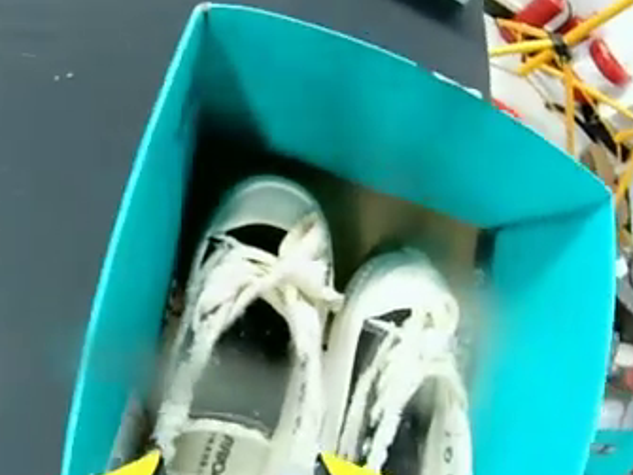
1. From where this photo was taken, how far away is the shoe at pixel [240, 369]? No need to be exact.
21 centimetres
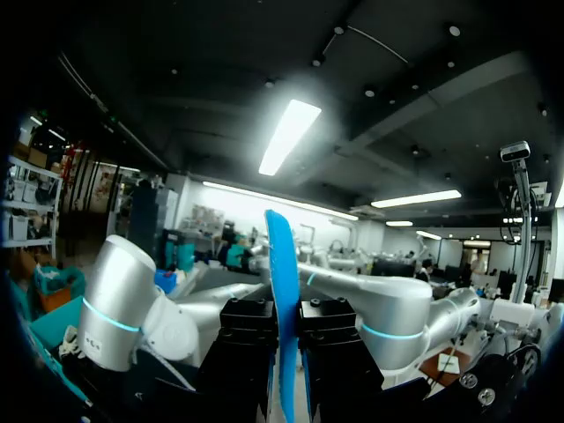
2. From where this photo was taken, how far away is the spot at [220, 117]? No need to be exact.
292 centimetres
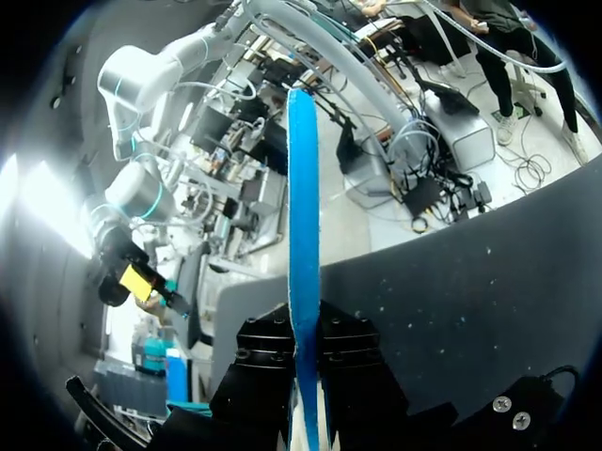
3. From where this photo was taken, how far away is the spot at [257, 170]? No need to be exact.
205 centimetres
